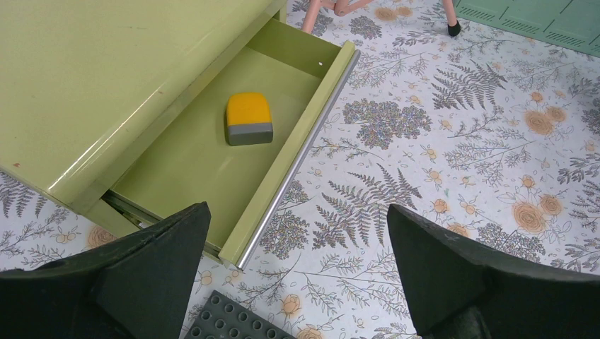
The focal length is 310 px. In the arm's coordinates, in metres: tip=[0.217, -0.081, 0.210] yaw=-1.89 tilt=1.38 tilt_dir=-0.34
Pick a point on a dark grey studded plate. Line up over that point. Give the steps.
Dark grey studded plate: at (226, 321)
Where the gripper would land: (283, 280)
Error right in the image ≈ -0.055 m
Error up in the image ≈ -0.040 m
Image right, in the arm's axes = (cos(yaw), sin(yaw)) = (cos(-1.89), sin(-1.89)) = (-0.314, -0.949)
Image up, in the arm's axes = (-sin(yaw), cos(yaw)) = (0.949, -0.314)
Move = error right × image right + error up × image up = -0.055 × (-0.314, -0.949) + (-0.040) × (0.949, -0.314) = (-0.021, 0.065) m
New position = tip + move = (0.217, -0.081) + (-0.021, 0.065) = (0.196, -0.016) m
Distance to move = √((-0.021)² + 0.065²) = 0.068 m
Lined up before moving (within 0.02 m)? 0.068 ≥ 0.02, so no
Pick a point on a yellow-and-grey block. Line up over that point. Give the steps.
Yellow-and-grey block: at (248, 113)
Where the gripper would land: (283, 280)
Error right in the image ≈ -0.042 m
Error up in the image ≈ 0.141 m
Image right, in the arm's axes = (cos(yaw), sin(yaw)) = (cos(-1.89), sin(-1.89)) = (-0.314, -0.949)
Image up, in the arm's axes = (-sin(yaw), cos(yaw)) = (0.949, -0.314)
Move = error right × image right + error up × image up = -0.042 × (-0.314, -0.949) + 0.141 × (0.949, -0.314) = (0.147, -0.004) m
New position = tip + move = (0.217, -0.081) + (0.147, -0.004) = (0.364, -0.085) m
Distance to move = √(0.147² + (-0.004)²) = 0.147 m
Lined up before moving (within 0.02 m)? 0.147 ≥ 0.02, so no
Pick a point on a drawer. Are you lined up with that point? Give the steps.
Drawer: at (190, 169)
Where the gripper would land: (283, 280)
Error right in the image ≈ -0.092 m
Error up in the image ≈ 0.084 m
Image right, in the arm's axes = (cos(yaw), sin(yaw)) = (cos(-1.89), sin(-1.89)) = (-0.314, -0.949)
Image up, in the arm's axes = (-sin(yaw), cos(yaw)) = (0.949, -0.314)
Move = error right × image right + error up × image up = -0.092 × (-0.314, -0.949) + 0.084 × (0.949, -0.314) = (0.109, 0.061) m
New position = tip + move = (0.217, -0.081) + (0.109, 0.061) = (0.326, -0.020) m
Distance to move = √(0.109² + 0.061²) = 0.125 m
Lined up (within 0.02 m)? 0.125 ≥ 0.02, so no
